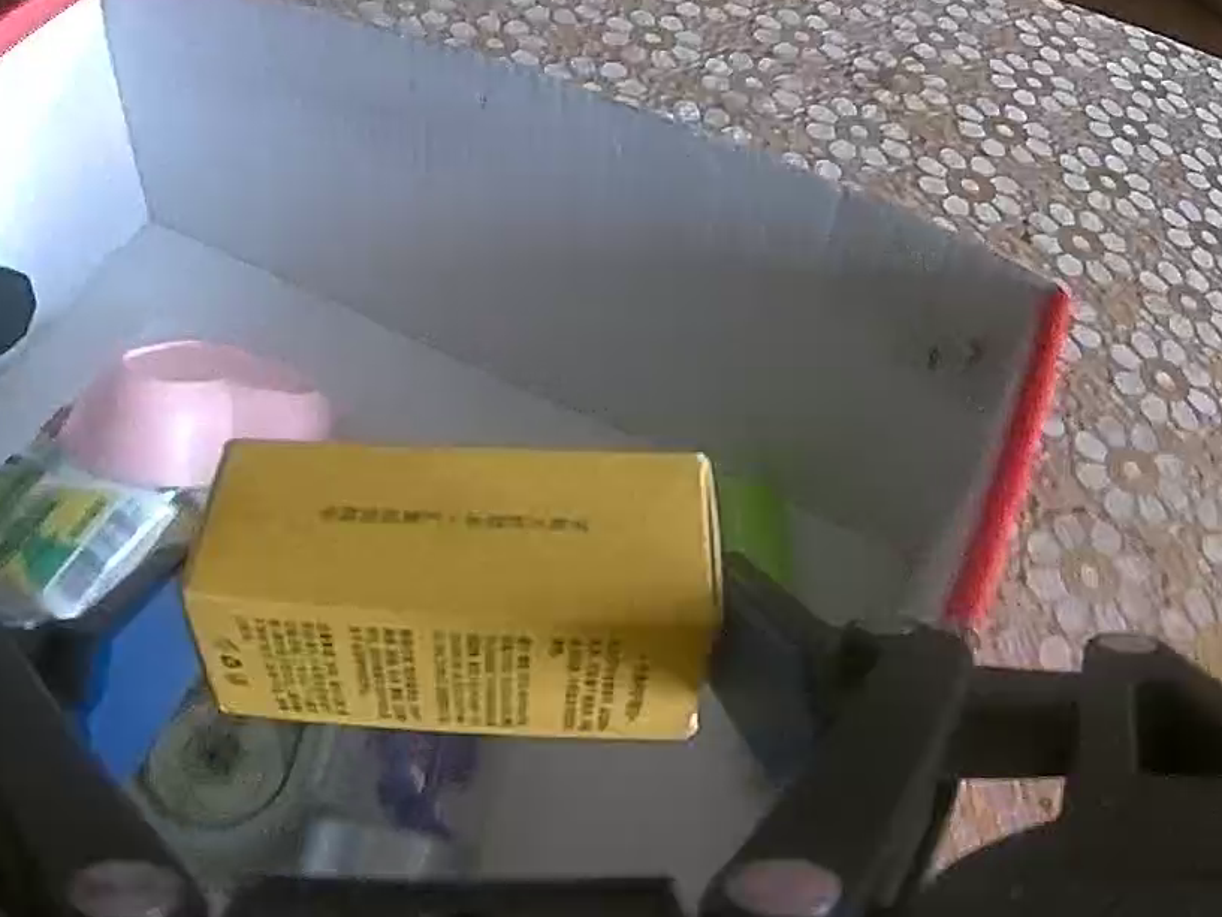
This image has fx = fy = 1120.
<question>Is the horizontal gap from the printed packet at 56,524 to the right edge bigger than half the image width?</question>
<answer>yes</answer>
<question>Would cropping away the right half of this picture keep the printed packet at 56,524 in view?</question>
<answer>yes</answer>
